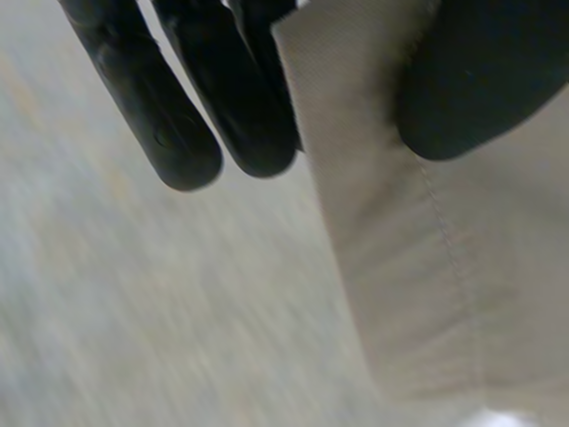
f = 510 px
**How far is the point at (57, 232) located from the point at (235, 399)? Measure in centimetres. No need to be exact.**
27cm.

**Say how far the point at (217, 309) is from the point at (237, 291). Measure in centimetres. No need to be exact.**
3cm.

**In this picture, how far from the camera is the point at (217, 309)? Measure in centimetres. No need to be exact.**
59cm.

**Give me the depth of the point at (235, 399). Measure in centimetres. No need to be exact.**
58cm.

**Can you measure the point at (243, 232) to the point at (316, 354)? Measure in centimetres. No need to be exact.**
16cm.

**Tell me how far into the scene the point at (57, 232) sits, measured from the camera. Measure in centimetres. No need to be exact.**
59cm.

